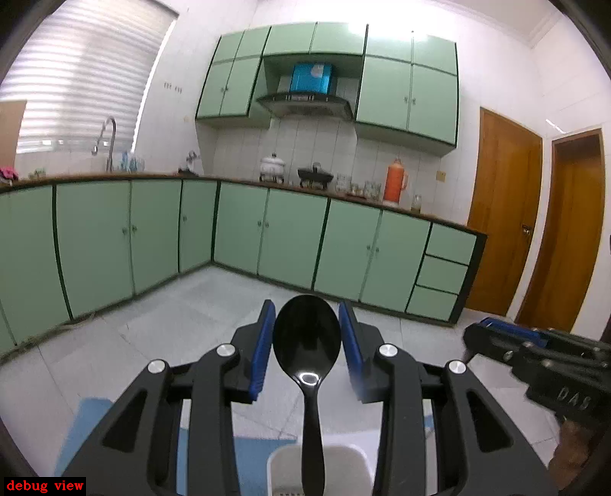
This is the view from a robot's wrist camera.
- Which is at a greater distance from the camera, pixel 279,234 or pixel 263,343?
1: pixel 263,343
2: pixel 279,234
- 2: pixel 279,234
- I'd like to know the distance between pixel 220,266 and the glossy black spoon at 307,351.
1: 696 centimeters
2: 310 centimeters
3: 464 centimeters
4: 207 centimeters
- 4: 207 centimeters
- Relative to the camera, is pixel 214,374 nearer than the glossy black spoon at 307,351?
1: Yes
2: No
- 1: Yes
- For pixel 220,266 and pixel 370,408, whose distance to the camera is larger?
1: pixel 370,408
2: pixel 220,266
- 2: pixel 220,266
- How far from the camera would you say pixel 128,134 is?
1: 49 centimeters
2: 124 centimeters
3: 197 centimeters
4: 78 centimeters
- 2: 124 centimeters
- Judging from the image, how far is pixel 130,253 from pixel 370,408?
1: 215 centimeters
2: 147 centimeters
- 2: 147 centimeters
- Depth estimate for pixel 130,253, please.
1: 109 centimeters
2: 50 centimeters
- 1: 109 centimeters
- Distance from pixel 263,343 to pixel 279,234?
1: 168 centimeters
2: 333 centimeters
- 1: 168 centimeters
